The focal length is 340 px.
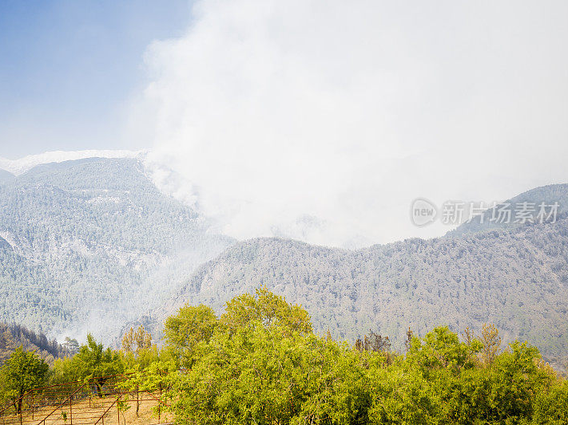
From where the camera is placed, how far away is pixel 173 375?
18941 millimetres

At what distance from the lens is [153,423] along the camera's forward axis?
26.3 meters

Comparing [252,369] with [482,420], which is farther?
[482,420]

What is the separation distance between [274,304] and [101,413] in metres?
21.7

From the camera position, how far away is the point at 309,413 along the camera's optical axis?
16.0 m

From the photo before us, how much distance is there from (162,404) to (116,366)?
19137 mm

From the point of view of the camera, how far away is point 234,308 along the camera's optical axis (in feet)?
141

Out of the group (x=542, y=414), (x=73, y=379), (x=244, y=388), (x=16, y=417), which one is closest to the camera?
(x=244, y=388)

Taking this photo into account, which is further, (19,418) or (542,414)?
(19,418)

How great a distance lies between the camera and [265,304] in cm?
4351

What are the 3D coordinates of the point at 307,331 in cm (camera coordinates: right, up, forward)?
(276, -1455, 4044)

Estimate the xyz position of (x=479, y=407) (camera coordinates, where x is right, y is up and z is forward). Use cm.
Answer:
(1398, -1421, 2485)

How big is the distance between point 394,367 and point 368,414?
238 inches

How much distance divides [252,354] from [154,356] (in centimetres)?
3383

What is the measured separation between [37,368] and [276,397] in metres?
32.7

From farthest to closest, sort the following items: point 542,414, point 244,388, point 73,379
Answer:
point 73,379
point 542,414
point 244,388

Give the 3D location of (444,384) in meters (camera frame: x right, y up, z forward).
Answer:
(11.77, -12.95, 25.42)

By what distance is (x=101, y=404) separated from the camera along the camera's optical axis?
1269 inches

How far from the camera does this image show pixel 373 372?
18.6 metres

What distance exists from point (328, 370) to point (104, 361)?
34.2 meters

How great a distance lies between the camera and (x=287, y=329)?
3219 centimetres

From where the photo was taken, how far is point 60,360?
145 feet

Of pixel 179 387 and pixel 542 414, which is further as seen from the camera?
pixel 542 414
